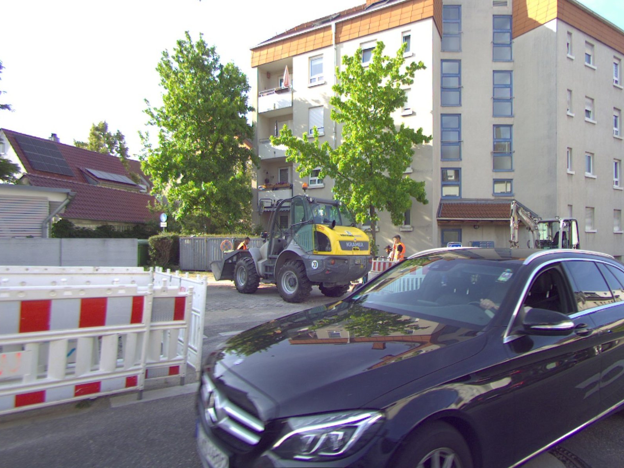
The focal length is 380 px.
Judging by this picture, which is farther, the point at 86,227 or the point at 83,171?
the point at 83,171

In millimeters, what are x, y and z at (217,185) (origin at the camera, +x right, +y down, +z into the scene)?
(-4538, -2260, 18527)

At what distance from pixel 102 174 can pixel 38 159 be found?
4.44 meters

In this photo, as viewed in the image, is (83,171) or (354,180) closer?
(354,180)

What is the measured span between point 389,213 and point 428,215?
6.55 feet

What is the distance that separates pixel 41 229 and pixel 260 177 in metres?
15.9

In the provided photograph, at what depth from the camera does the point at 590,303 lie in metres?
2.98

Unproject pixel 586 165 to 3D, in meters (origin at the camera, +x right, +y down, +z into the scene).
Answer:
(14.70, -3.51, 20.39)

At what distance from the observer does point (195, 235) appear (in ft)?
59.6

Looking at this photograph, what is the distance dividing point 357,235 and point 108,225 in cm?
1839

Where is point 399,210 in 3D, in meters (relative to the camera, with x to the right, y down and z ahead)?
(4.10, -1.04, 17.81)

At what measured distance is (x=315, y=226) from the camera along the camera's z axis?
9.32 m

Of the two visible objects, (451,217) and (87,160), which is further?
(87,160)

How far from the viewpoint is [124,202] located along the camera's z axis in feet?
81.7

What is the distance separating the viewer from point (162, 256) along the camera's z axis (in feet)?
60.5

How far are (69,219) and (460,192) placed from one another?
2028 cm

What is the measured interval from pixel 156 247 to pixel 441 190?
16024 millimetres

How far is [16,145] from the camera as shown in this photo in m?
26.9

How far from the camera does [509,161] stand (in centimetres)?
2031

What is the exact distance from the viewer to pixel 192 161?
773 inches

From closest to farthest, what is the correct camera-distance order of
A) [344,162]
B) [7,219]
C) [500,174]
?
[7,219], [344,162], [500,174]

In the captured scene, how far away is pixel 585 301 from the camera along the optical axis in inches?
124

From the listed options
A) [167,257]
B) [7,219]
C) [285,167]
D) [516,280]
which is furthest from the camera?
[285,167]
